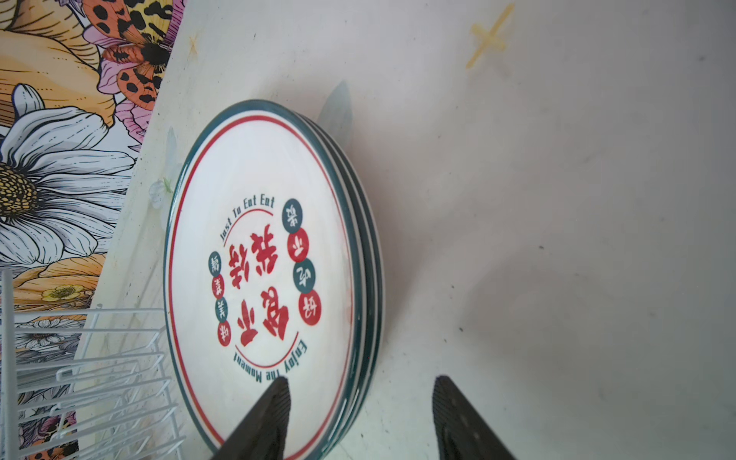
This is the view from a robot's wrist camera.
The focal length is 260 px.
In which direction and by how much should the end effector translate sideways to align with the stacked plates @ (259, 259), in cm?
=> left 6.3 centimetres
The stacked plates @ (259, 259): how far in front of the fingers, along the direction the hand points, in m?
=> 0.083 metres
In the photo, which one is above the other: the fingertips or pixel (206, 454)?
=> the fingertips
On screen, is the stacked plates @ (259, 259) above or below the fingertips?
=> above
